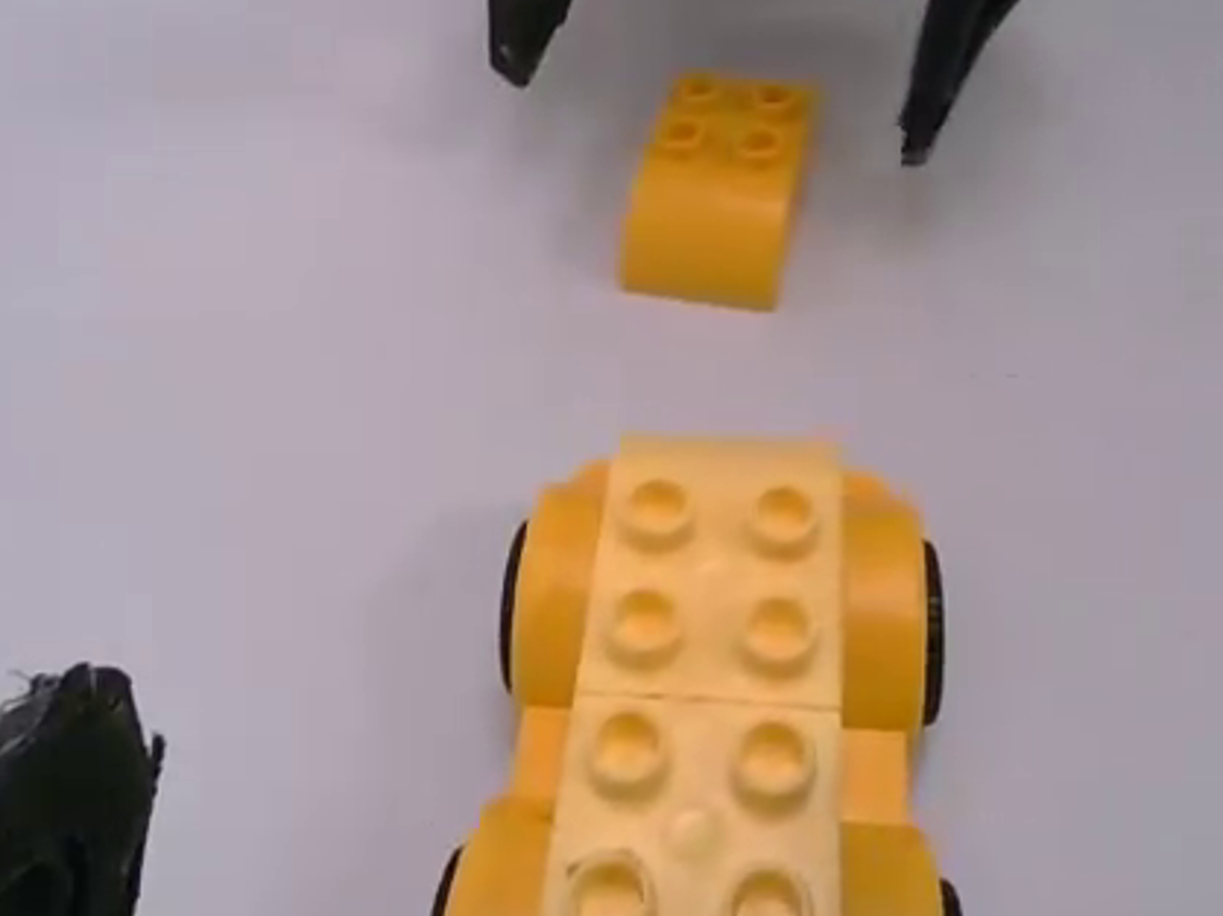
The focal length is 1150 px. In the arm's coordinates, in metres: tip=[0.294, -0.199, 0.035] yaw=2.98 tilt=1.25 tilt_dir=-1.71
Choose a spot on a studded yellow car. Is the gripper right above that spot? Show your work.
Studded yellow car: pixel (721, 651)
Spot straight below the gripper: (728, 887)
Error right in the image ~ 0.000 m
Error up in the image ~ 0.027 m
Image right, in the arm's axes = (cos(yaw), sin(yaw)) = (cos(2.98), sin(2.98)) = (-0.987, 0.161)
Image up, in the arm's axes = (-sin(yaw), cos(yaw)) = (-0.161, -0.987)
Move = error right * image right + error up * image up = 0.000 * (-0.987, 0.161) + 0.027 * (-0.161, -0.987) = (-0.004, -0.027) m
Goal = tip + move = (0.294, -0.199) + (-0.004, -0.027) = (0.290, -0.226) m
Distance to move = sqrt((-0.004)**2 + (-0.027)**2) = 0.027 m
Lined up (within 0.02 m)? 0.027 >= 0.02, so no
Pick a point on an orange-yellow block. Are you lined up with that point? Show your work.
Orange-yellow block: pixel (729, 144)
Spot straight below the gripper: (728, 887)
Error right in the image ~ 0.003 m
Error up in the image ~ 0.144 m
Image right, in the arm's axes = (cos(yaw), sin(yaw)) = (cos(2.98), sin(2.98)) = (-0.987, 0.161)
Image up, in the arm's axes = (-sin(yaw), cos(yaw)) = (-0.161, -0.987)
Move = error right * image right + error up * image up = 0.003 * (-0.987, 0.161) + 0.144 * (-0.161, -0.987) = (-0.026, -0.142) m
Goal = tip + move = (0.294, -0.199) + (-0.026, -0.142) = (0.268, -0.341) m
Distance to move = sqrt((-0.026)**2 + (-0.142)**2) = 0.144 m
Lined up (within 0.02 m)? 0.144 >= 0.02, so no
